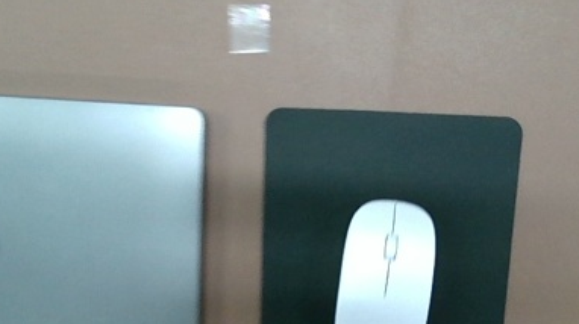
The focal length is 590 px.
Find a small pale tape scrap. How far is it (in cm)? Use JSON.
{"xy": [249, 26], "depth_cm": 36.7}
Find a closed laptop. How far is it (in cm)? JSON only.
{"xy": [9, 249], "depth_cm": 38.9}
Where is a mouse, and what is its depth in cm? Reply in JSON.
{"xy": [387, 285], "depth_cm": 37.7}
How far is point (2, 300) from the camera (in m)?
0.395
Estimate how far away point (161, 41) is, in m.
0.372
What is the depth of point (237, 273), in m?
0.396
